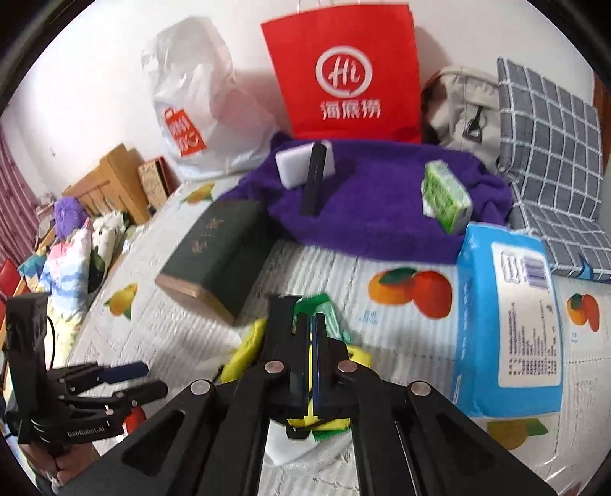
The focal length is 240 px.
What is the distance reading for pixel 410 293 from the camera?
205 millimetres

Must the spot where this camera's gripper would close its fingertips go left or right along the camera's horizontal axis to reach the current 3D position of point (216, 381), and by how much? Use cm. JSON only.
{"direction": "left", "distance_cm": 8.7}

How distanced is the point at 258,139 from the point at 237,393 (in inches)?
16.05

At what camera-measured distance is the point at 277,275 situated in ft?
0.819

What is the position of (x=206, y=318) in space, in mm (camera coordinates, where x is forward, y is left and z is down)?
(228, 111, 63)

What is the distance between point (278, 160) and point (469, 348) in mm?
315

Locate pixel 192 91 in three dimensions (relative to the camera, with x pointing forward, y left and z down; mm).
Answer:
(263, 185, -263)

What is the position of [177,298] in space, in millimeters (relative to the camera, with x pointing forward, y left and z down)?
(207, 133, 39)

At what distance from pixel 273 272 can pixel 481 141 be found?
0.360 meters

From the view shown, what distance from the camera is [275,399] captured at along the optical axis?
0.068 meters

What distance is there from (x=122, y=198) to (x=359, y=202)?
96.4 cm

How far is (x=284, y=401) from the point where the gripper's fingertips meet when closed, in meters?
0.063

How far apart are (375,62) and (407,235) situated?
261mm

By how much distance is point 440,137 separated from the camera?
0.311m

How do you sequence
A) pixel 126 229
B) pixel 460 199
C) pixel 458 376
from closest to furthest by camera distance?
pixel 458 376, pixel 460 199, pixel 126 229

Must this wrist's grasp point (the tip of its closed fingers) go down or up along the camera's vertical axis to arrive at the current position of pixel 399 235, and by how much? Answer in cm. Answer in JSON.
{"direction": "up", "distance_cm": 5.9}

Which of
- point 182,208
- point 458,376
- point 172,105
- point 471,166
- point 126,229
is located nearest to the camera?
point 458,376

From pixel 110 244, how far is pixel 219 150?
834mm

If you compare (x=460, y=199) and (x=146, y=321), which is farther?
(x=146, y=321)

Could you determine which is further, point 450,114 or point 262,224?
point 450,114

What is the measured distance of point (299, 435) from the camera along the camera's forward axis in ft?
0.384

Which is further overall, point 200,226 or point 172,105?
point 172,105

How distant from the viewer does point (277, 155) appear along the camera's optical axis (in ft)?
1.023

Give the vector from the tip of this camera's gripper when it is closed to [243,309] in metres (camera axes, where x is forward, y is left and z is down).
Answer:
(0.101, 0.069, 0.014)

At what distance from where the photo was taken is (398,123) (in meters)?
0.304

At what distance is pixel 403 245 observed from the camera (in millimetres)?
215

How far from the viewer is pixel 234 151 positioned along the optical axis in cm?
37.0
